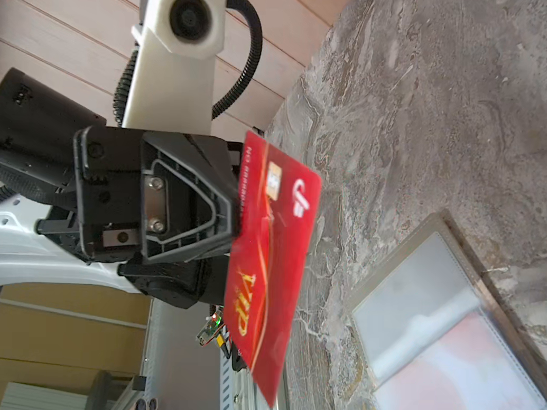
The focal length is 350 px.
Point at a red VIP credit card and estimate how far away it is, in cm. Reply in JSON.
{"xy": [278, 185], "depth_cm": 11.6}
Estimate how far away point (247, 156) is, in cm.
13.6
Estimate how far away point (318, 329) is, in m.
0.33
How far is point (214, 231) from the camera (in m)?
0.15
